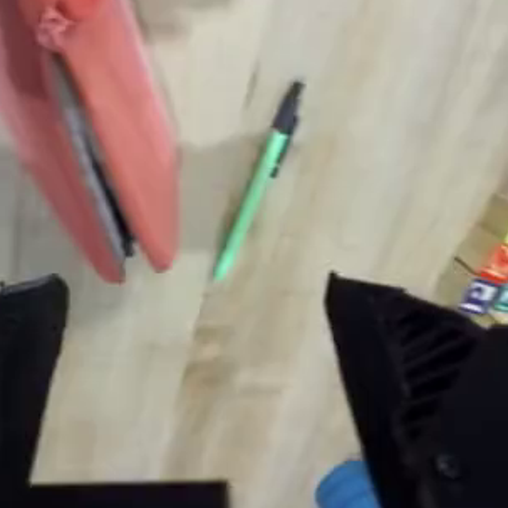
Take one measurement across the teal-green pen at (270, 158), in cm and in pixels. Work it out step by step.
Real size ≈ 14.4 cm
Edge pixels: (222, 279), (301, 82)
Apparent size = √((301 - 222)² + (279 - 82)²) = 212 px
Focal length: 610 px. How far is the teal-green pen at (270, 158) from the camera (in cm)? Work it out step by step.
Distance from the camera = focal length × real size / apparent size = 610 × 14.4 / 212 = 41.4 cm
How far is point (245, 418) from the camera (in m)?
0.518
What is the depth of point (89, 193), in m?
0.301
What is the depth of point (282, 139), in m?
0.394
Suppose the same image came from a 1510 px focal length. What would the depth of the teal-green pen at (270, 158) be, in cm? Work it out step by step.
Distance from the camera = focal length × real size / apparent size = 1510 × 14.4 / 212 = 102.6 cm
